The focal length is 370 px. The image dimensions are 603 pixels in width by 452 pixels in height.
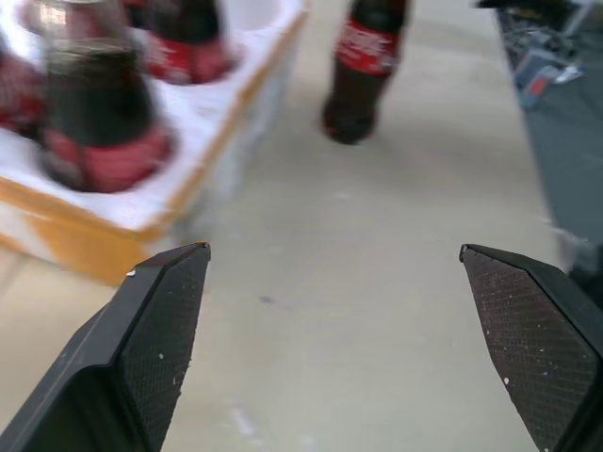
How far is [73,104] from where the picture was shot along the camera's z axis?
5.97 inches

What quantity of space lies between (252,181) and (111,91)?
0.16 m

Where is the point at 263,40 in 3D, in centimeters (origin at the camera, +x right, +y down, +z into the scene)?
(-2.7, -13.3, 26.2)

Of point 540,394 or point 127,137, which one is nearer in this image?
point 540,394

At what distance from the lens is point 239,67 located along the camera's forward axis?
24.2 cm

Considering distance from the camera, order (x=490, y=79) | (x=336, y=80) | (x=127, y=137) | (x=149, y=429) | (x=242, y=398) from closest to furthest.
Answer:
(x=149, y=429)
(x=127, y=137)
(x=242, y=398)
(x=336, y=80)
(x=490, y=79)

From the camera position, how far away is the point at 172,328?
75 millimetres

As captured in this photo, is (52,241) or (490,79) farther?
(490,79)

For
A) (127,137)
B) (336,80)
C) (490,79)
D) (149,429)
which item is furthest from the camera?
(490,79)

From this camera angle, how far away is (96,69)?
14.8 cm

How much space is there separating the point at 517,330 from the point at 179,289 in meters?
0.07

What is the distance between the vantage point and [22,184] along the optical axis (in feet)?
0.52

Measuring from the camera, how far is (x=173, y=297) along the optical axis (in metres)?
0.08

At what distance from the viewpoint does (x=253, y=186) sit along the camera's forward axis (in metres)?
0.30

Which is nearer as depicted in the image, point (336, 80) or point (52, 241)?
point (52, 241)

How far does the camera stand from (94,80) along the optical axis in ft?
0.49

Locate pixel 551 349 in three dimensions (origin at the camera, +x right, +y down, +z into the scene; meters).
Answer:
(0.045, 0.022, 0.066)

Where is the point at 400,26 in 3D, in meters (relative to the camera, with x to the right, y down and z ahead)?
(0.073, -0.149, 0.272)

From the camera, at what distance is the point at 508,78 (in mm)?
480

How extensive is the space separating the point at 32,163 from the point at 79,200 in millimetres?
30

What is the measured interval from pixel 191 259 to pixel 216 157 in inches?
4.85

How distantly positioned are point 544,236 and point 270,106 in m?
0.27

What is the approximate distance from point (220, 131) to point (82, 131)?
2.73 inches
